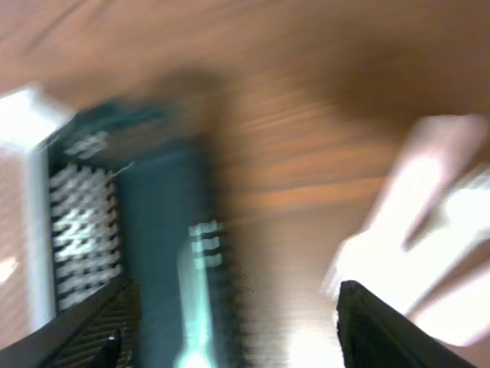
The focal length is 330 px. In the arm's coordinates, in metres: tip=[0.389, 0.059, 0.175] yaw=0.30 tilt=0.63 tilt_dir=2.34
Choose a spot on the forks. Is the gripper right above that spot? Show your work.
Forks: pixel (454, 235)
Going straight down, the gripper lands at: (310, 252)
Offset right in the picture ≈ 0.104 m
Offset up in the picture ≈ 0.016 m
Picture right, in the arm's axes = (cos(yaw), sin(yaw)) = (cos(0.30), sin(0.30)) = (0.955, 0.296)
Picture up, in the arm's axes = (-sin(yaw), cos(yaw)) = (-0.296, 0.955)
Move = offset right × picture right + offset up × picture up = 0.104 × (0.955, 0.296) + 0.016 × (-0.296, 0.955) = (0.095, 0.046) m
Target = tip + move = (0.389, 0.059) + (0.095, 0.046) = (0.484, 0.105) m
Distance to move = √(0.095² + 0.046²) = 0.106 m
Lined up (within 0.02 m)? 0.106 ≥ 0.02, so no
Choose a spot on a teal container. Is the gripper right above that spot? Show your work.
Teal container: pixel (159, 205)
Going straight down, the gripper lands at: (310, 252)
Offset right in the picture ≈ -0.137 m
Offset up in the picture ≈ 0.039 m
Picture right, in the arm's axes = (cos(yaw), sin(yaw)) = (cos(0.30), sin(0.30)) = (0.955, 0.296)
Picture up, in the arm's axes = (-sin(yaw), cos(yaw)) = (-0.296, 0.955)
Move = offset right × picture right + offset up × picture up = -0.137 × (0.955, 0.296) + 0.039 × (-0.296, 0.955) = (-0.142, -0.003) m
Target = tip + move = (0.389, 0.059) + (-0.142, -0.003) = (0.247, 0.056) m
Distance to move = √((-0.142)² + (-0.003)²) = 0.142 m
Lined up (within 0.02 m)? 0.142 ≥ 0.02, so no
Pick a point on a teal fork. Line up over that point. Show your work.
Teal fork: pixel (204, 297)
Going straight down, the gripper lands at: (310, 252)
Offset right in the picture ≈ -0.088 m
Offset up in the picture ≈ -0.040 m
Picture right, in the arm's axes = (cos(yaw), sin(yaw)) = (cos(0.30), sin(0.30)) = (0.955, 0.296)
Picture up, in the arm's axes = (-sin(yaw), cos(yaw)) = (-0.296, 0.955)
Move = offset right × picture right + offset up × picture up = -0.088 × (0.955, 0.296) + (-0.040) × (-0.296, 0.955) = (-0.072, -0.064) m
Target = tip + move = (0.389, 0.059) + (-0.072, -0.064) = (0.317, -0.005) m
Distance to move = √((-0.072)² + (-0.064)²) = 0.096 m
Lined up already (within 0.02 m)? 0.096 ≥ 0.02, so no
